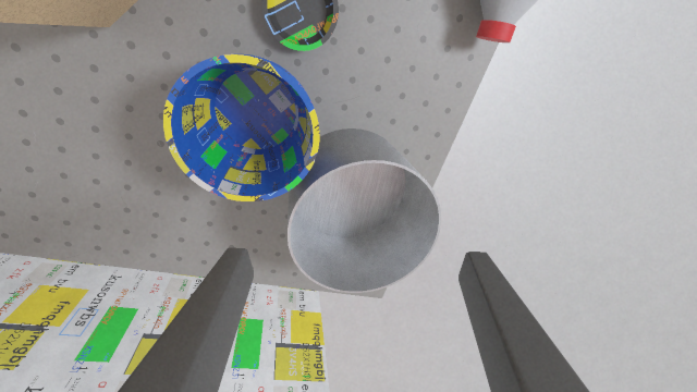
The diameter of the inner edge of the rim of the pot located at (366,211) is 13 centimeters.
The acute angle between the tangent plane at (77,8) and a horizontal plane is 90°.
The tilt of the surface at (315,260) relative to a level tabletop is 90°.
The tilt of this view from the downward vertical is 29°.
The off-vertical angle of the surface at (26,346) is 0°.
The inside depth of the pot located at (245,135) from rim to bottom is 8 centimeters.
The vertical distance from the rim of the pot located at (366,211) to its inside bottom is 9 centimeters.
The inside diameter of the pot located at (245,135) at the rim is 10 centimeters.
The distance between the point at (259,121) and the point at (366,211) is 16 centimeters.
